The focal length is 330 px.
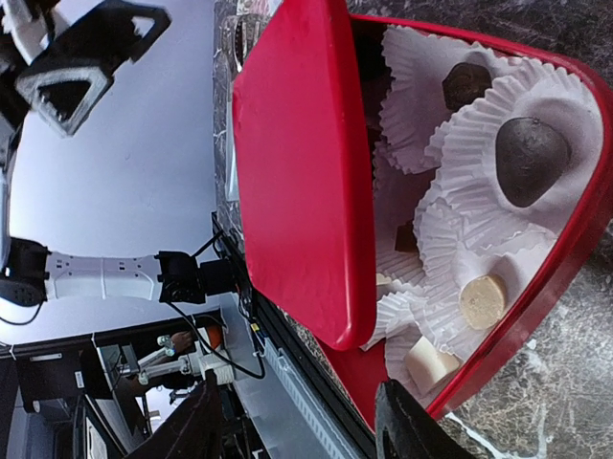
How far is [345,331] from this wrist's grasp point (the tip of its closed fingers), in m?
0.04

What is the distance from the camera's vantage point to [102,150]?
23.07 inches

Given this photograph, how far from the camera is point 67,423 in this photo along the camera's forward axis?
3.84 m

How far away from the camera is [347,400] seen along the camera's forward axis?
0.29 metres

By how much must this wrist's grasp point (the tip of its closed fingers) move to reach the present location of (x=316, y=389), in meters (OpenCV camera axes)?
(0.022, 0.139, 0.266)

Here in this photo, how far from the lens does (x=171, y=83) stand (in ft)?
1.96

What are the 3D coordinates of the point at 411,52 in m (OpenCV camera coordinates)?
(0.055, -0.086, 0.136)

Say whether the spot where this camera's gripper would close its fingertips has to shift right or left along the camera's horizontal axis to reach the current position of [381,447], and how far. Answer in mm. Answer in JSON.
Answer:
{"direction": "right", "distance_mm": 25}

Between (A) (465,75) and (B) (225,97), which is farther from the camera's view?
(B) (225,97)

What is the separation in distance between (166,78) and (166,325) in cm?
60.3

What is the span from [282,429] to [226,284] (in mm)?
285

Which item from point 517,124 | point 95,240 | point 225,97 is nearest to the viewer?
point 517,124

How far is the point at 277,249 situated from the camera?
200 millimetres

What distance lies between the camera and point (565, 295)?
105 millimetres

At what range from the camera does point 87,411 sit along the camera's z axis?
4.20 meters

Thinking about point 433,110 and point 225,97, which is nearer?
point 433,110

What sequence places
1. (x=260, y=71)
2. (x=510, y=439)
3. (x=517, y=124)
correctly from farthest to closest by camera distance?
(x=260, y=71) > (x=510, y=439) > (x=517, y=124)

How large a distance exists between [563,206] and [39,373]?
1.18 m

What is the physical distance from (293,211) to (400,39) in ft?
0.34

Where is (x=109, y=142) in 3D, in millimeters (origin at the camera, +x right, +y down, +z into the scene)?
(-389, -180, 588)

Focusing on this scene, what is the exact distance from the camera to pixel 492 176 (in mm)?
120

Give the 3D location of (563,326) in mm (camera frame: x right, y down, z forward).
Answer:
(116, 42, 106)

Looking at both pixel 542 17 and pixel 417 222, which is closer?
pixel 542 17

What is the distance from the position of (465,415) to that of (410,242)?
0.378 feet

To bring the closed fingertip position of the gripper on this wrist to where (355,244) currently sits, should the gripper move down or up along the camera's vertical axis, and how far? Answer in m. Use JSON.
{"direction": "up", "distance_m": 0.047}

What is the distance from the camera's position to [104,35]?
0.676 feet

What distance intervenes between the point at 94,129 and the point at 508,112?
697mm
